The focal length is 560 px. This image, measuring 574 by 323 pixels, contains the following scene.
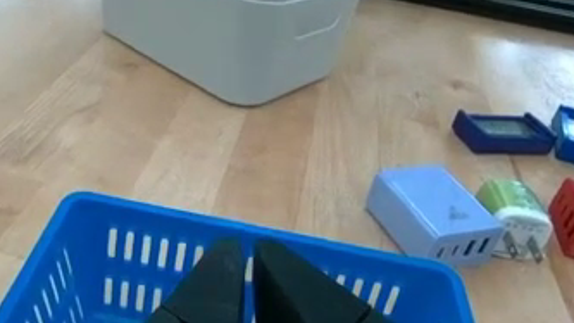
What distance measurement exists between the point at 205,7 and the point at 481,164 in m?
0.226

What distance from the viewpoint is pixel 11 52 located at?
41.9 centimetres

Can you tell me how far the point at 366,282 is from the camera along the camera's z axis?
233 millimetres

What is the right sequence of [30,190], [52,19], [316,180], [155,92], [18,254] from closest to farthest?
[18,254]
[30,190]
[316,180]
[155,92]
[52,19]

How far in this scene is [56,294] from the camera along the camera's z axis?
19.9cm

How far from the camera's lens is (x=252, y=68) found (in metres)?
0.391

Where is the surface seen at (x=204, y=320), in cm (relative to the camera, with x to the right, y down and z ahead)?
(-1.1, 2.0, 7.0)

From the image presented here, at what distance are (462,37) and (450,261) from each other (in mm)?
402

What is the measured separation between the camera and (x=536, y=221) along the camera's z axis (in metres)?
0.328

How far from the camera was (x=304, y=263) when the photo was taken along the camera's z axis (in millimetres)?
95

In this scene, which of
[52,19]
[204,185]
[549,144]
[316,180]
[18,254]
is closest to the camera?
[18,254]

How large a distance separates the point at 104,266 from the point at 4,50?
0.907 feet

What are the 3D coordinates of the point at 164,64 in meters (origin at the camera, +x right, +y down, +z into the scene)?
(-0.099, -0.078, 0.440)

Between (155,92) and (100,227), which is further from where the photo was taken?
(155,92)

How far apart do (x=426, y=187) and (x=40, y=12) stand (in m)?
0.380

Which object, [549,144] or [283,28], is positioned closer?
[283,28]

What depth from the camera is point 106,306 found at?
0.238 m

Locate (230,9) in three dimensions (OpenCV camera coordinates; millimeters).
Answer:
(-39, -101, 369)

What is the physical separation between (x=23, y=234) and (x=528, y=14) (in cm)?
65.8

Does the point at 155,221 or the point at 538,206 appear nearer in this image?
the point at 155,221

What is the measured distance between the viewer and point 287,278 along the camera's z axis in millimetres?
87

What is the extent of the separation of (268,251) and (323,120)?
337 mm

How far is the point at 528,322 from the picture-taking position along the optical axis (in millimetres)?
305
